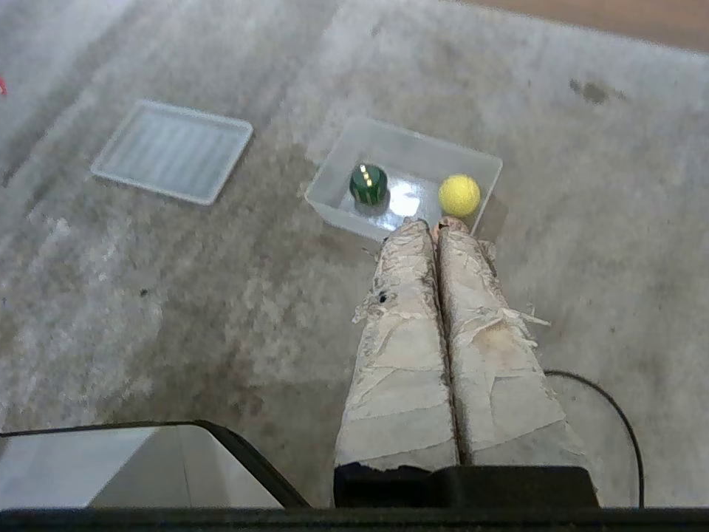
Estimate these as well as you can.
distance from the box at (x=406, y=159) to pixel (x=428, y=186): 62 millimeters.
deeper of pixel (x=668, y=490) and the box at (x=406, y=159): The box at (x=406, y=159).
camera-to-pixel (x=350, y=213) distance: 764 millimeters.
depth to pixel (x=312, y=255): 788 millimeters.
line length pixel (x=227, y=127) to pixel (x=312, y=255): 334 millimeters.
